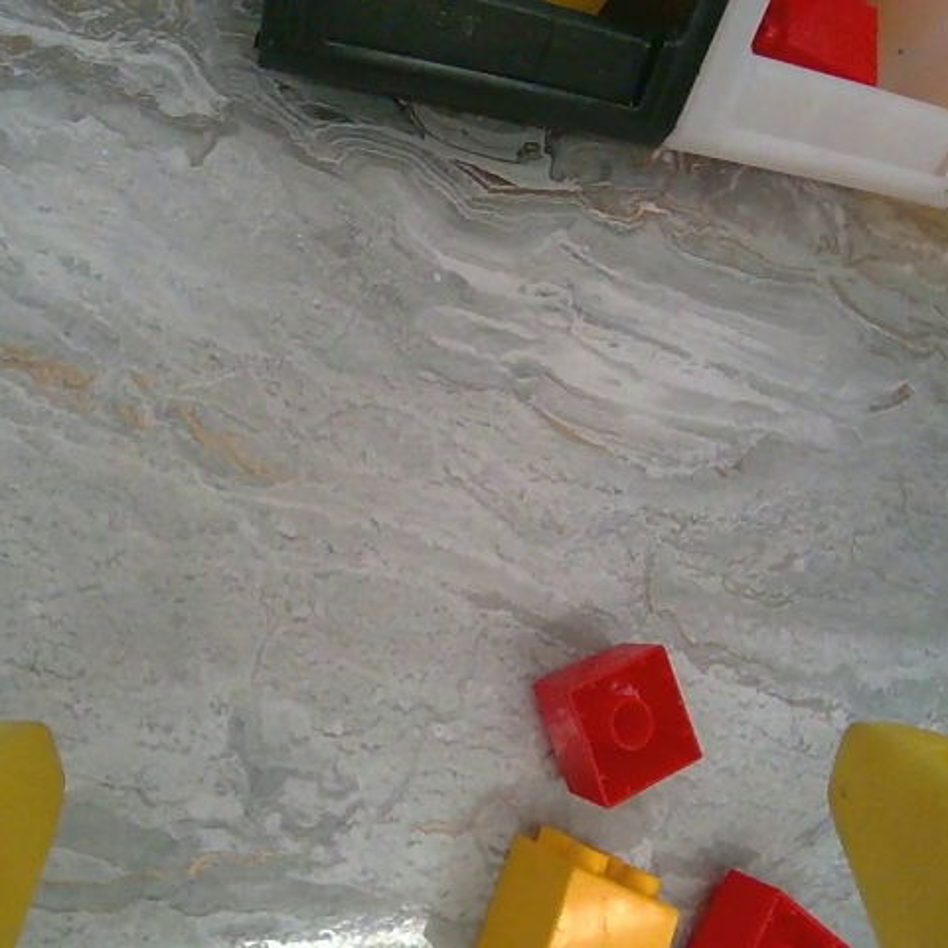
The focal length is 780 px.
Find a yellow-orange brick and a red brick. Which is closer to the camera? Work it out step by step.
Yellow-orange brick: pixel (573, 897), depth ≈ 17.8 cm
Red brick: pixel (619, 721), depth ≈ 20.0 cm
Comparison: 17.8 < 20.0
Closer to the camera: yellow-orange brick
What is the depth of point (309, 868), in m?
0.19
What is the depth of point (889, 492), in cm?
27.3
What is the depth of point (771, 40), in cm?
25.1
